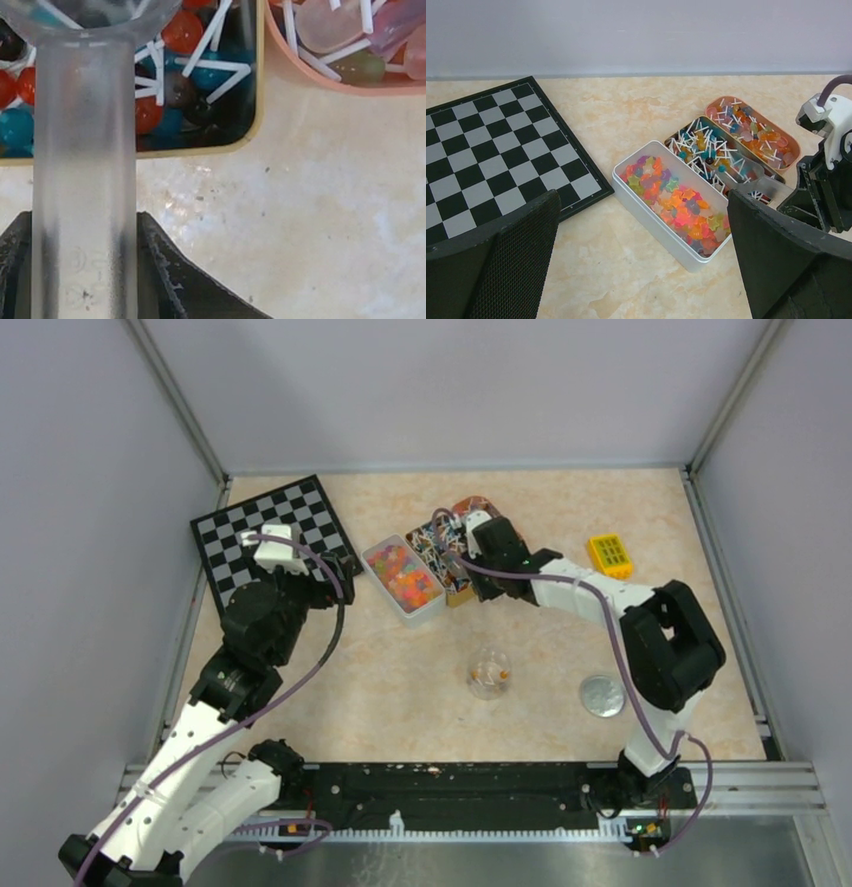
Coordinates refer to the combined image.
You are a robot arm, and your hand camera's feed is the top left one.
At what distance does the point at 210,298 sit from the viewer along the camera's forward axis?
0.294ft

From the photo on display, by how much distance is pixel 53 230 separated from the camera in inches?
4.61

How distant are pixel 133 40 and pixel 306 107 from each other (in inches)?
4.06

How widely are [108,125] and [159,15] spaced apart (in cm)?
3.2

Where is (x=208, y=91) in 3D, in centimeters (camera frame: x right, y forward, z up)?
(-0.2, 18.8, 2.4)

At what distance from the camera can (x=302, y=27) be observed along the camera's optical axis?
17.8 centimetres

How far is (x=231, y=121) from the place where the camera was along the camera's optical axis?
0.586 ft

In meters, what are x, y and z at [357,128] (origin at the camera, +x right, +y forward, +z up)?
(0.055, 0.225, 0.013)

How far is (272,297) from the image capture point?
229 millimetres

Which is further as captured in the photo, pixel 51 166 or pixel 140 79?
pixel 140 79

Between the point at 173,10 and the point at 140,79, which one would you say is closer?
the point at 173,10

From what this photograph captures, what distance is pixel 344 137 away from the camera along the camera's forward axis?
0.225 m

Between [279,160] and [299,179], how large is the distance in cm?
1.2

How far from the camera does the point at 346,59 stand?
0.188 meters

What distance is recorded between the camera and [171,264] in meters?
0.104

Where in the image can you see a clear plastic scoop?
[84,160]

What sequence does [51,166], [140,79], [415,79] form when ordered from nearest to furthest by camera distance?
[51,166]
[140,79]
[415,79]
